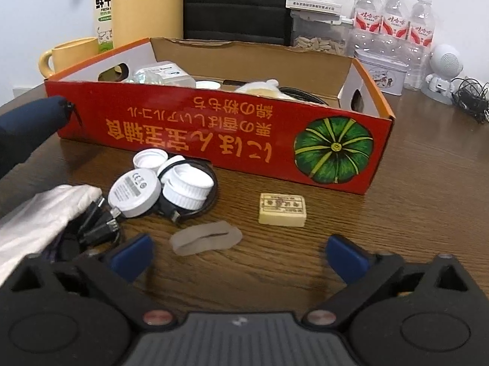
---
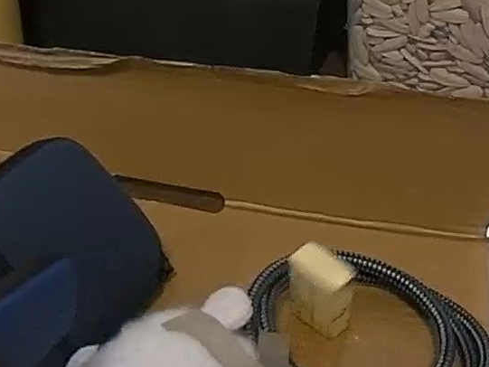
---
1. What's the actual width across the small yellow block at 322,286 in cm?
2.6
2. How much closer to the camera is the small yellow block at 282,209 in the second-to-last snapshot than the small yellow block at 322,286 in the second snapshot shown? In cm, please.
3.8
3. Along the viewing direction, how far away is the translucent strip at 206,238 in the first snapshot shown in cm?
16.8
